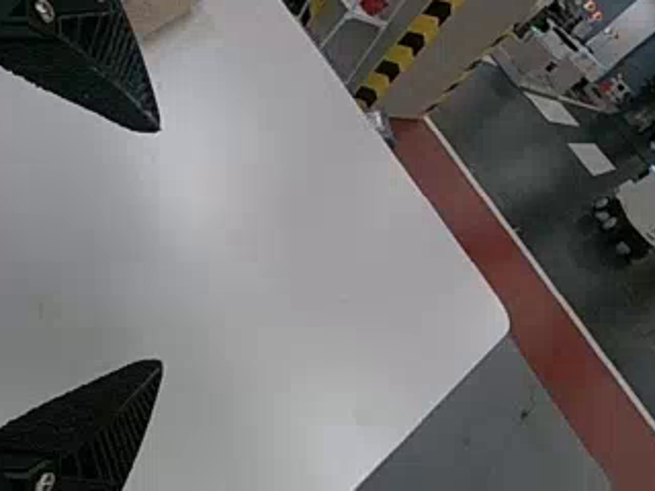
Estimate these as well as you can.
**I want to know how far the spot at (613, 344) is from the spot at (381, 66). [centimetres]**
233.3 cm.

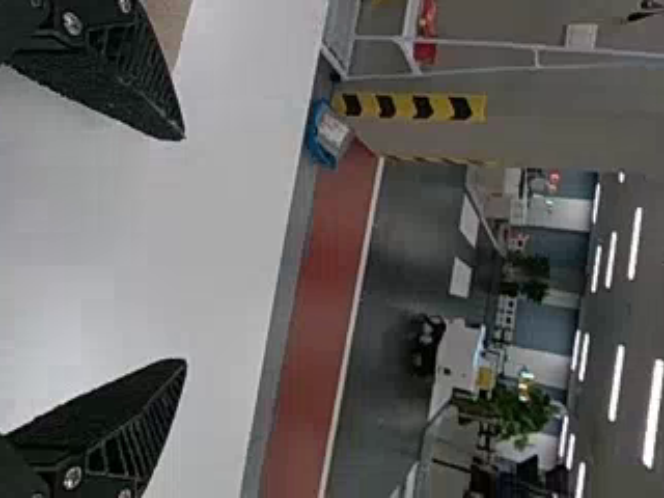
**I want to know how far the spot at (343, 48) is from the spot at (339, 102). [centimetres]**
26.9 cm.

